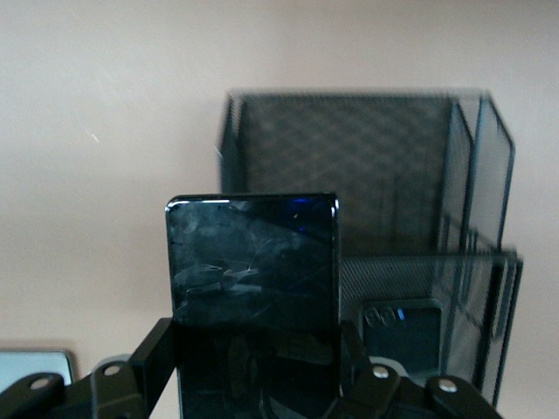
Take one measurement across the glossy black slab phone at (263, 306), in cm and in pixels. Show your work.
Actual size: about 7.1 cm
Edge pixels: (172, 308), (337, 305)
Apparent size = sqrt((337 - 172)^2 + (308 - 305)^2) = 165 px
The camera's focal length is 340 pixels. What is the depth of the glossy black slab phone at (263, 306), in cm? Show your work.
Distance from the camera = focal length * actual size / apparent size = 340 * 7.1 / 165 = 14.6 cm
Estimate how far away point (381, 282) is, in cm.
29.1
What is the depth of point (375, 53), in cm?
37.2
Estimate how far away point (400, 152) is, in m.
0.40
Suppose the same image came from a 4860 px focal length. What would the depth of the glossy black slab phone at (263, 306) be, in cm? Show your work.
Distance from the camera = focal length * actual size / apparent size = 4860 * 7.1 / 165 = 209.1 cm
